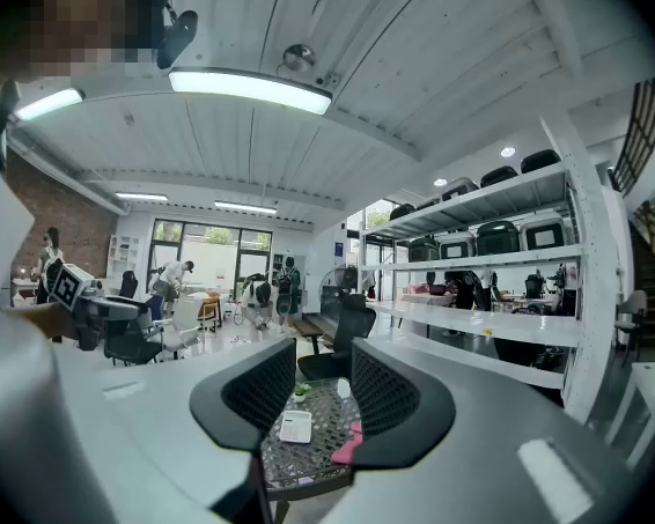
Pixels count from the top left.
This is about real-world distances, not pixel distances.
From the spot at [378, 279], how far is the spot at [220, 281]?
Approx. 5478 millimetres.

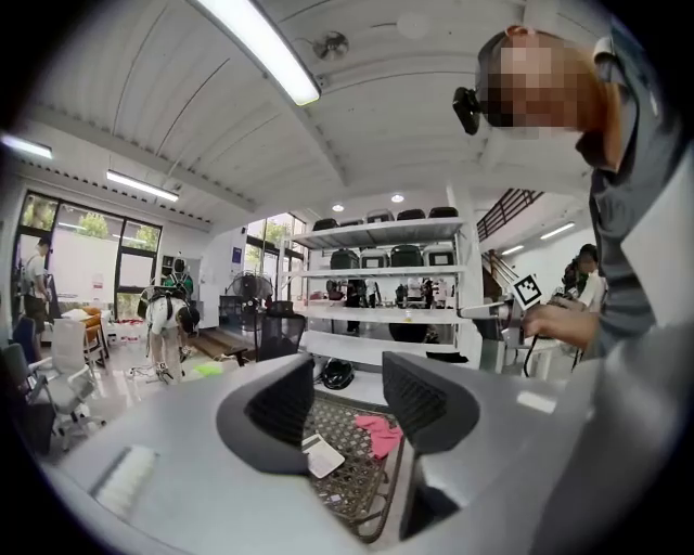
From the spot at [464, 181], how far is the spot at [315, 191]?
Approx. 2116 millimetres.

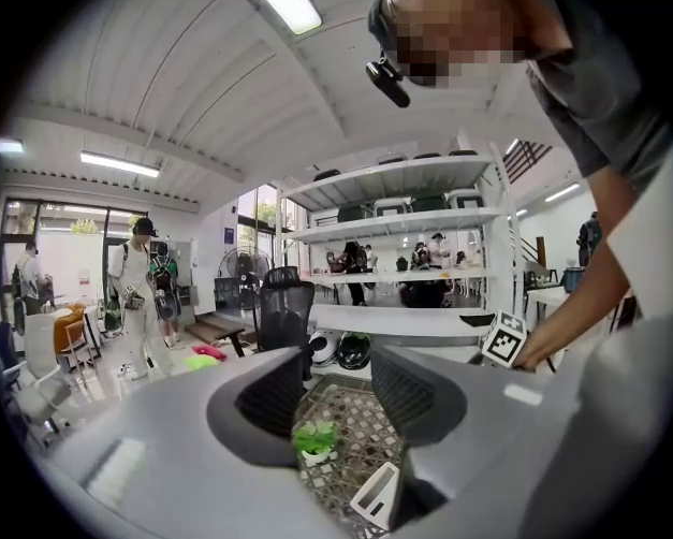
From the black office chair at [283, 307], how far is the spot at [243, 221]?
Approx. 4763 millimetres.

